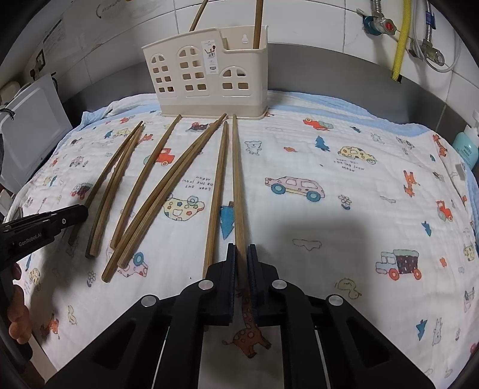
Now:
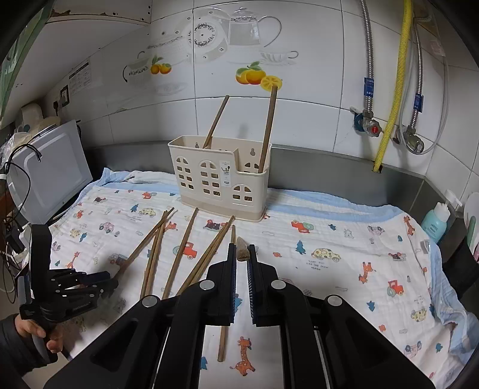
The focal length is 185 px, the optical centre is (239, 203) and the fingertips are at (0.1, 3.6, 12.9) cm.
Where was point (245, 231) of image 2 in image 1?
[242, 127]
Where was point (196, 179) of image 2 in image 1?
[176, 76]
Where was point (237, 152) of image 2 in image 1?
[226, 39]
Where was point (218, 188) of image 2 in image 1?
[203, 80]
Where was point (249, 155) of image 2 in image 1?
[241, 44]
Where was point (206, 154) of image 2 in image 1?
[184, 39]
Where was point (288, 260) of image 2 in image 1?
[307, 155]
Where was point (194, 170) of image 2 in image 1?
[172, 65]
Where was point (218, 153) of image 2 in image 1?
[199, 33]
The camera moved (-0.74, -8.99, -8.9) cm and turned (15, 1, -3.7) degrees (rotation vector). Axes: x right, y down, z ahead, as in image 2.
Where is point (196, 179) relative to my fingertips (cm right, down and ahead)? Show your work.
In image 1: (176, 76)
Lens distortion: too large to triangulate
Depth by eye ≈ 34.9 cm
Right of the camera = (x - centre x) × depth / focal length = (196 - 239) × 34.9 / 185 = -8.1 cm
Down from the camera = (y - centre y) × depth / focal length = (179 - 203) × 34.9 / 185 = -4.5 cm
From the fingertips = (right, down, depth) - fingertips = (-8.1, -4.5, 34.9) - (0.1, 3.6, 12.9) = (-8.2, -8.1, 22.0) cm
Would the fingertips close on that exact spot? no
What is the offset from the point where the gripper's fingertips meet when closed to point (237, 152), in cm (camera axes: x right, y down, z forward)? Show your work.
In image 1: (226, 39)
Lens distortion: too large to triangulate
Depth by eye ≈ 34.8 cm
Right of the camera ≈ -0.2 cm
Down from the camera ≈ -9.9 cm
From the fingertips = (right, down, depth) - fingertips = (-0.2, -9.9, 34.8) - (0.1, 3.6, 12.9) = (-0.3, -13.5, 21.9) cm
Would the fingertips close on that exact spot? no
